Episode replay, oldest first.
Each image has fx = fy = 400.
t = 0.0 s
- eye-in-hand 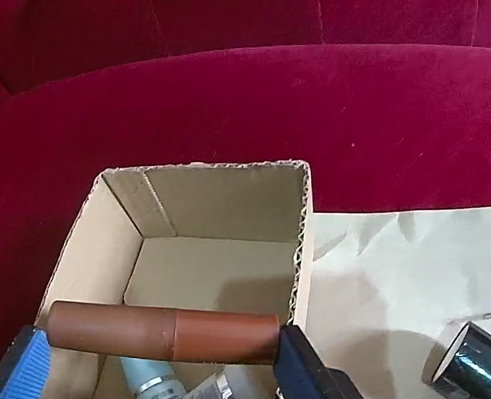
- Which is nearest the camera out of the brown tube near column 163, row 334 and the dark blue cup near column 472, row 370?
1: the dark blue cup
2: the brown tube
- 2
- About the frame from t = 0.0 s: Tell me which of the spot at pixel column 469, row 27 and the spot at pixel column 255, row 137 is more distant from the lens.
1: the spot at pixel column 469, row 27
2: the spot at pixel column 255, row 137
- 1
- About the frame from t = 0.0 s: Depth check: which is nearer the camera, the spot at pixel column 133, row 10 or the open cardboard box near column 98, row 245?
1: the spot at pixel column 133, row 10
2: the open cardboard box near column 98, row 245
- 2
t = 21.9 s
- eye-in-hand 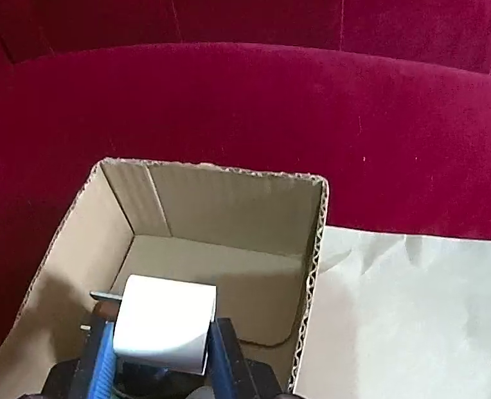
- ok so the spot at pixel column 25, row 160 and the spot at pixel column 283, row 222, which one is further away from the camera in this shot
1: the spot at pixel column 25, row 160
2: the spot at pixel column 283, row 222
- 1
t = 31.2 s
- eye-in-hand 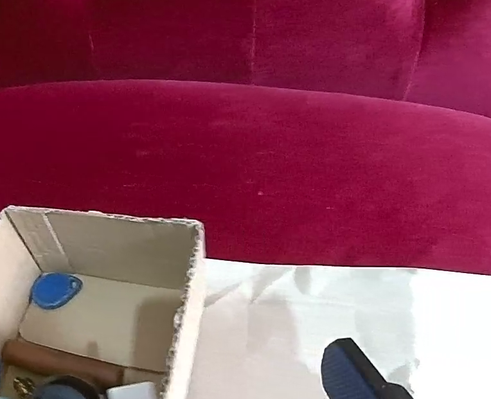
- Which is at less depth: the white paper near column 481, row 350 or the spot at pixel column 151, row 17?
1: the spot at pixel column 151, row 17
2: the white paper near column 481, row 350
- 2
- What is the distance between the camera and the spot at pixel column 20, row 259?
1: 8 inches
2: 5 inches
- 1
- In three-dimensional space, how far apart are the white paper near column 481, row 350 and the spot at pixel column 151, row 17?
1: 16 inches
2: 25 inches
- 1
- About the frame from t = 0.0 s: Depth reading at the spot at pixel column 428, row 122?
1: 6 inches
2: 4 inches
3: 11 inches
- 3
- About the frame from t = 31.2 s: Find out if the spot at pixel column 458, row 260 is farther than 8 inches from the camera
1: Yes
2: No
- 1
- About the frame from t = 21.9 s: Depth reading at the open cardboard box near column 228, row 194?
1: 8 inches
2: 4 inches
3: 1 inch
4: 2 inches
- 1
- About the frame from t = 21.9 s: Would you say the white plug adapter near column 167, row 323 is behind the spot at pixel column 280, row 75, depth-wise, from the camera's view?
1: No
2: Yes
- 1
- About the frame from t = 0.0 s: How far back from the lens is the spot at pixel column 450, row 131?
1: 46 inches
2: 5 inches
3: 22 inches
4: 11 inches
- 4
